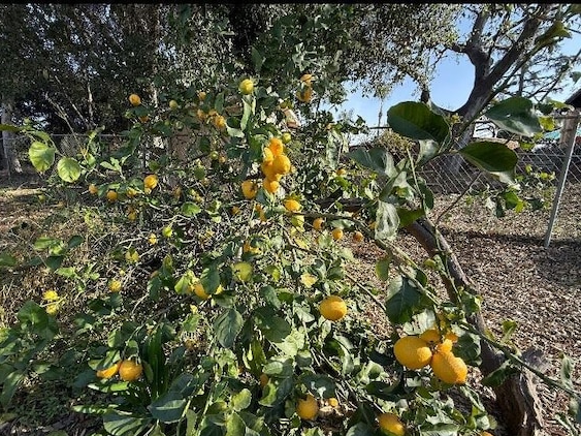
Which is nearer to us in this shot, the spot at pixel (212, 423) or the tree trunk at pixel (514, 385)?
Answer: the spot at pixel (212, 423)
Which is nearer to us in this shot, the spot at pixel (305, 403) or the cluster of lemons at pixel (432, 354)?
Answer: the cluster of lemons at pixel (432, 354)
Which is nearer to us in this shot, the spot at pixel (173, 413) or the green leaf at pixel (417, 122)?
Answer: the green leaf at pixel (417, 122)
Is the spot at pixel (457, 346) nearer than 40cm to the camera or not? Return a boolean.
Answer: false
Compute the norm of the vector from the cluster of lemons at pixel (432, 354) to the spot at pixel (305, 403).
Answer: 35cm
